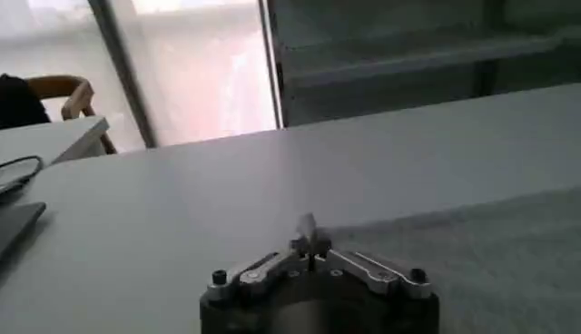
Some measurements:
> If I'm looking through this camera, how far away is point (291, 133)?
Depth: 40.3 cm.
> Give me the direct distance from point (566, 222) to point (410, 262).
Around 12.1 cm.
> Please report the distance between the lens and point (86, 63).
Approximately 140.6 cm.
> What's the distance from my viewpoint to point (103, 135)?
Maybe 123.1 cm.
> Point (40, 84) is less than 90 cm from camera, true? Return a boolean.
false
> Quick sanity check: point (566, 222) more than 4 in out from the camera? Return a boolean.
true
